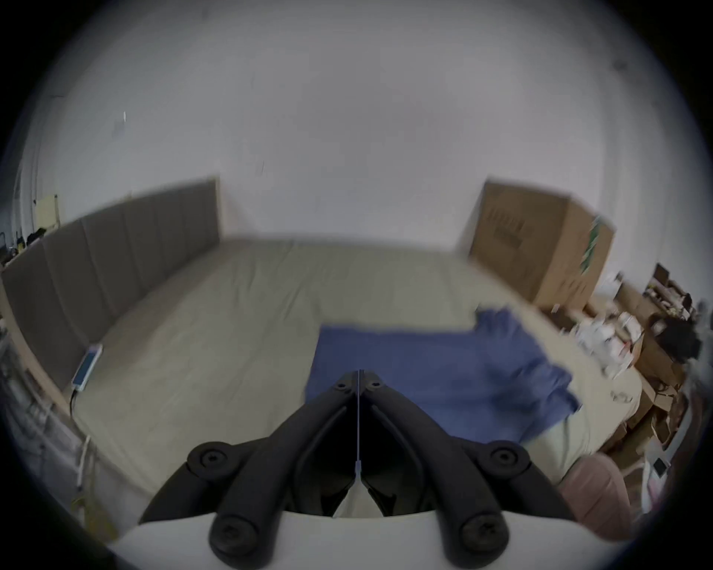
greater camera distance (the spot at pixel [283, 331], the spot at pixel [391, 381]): the spot at pixel [283, 331]
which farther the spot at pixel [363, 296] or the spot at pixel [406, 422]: the spot at pixel [363, 296]
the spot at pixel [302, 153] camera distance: 91.6 centimetres
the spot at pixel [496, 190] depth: 93.8 centimetres
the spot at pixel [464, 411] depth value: 30.6 centimetres
